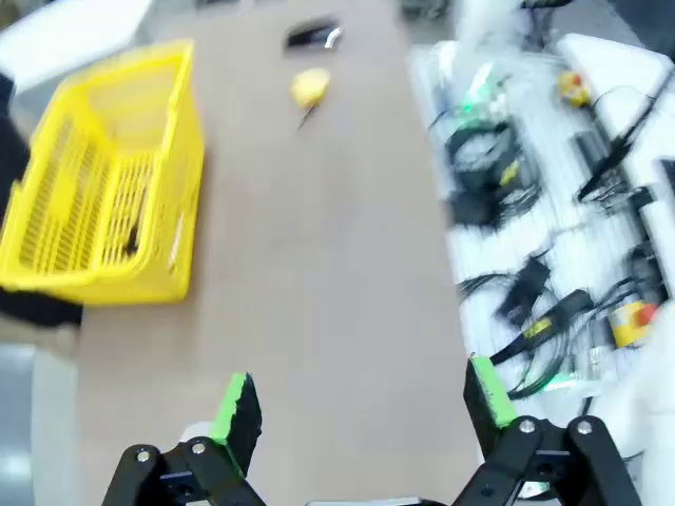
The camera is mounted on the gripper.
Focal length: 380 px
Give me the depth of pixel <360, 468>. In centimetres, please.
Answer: 43.5 cm
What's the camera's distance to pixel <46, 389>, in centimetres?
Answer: 133.5 cm
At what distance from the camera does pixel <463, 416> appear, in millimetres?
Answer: 454 mm
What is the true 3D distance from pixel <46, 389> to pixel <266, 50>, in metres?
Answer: 1.715 m
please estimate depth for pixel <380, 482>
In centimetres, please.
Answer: 42.6 cm
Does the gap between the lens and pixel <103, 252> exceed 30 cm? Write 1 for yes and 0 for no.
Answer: 1
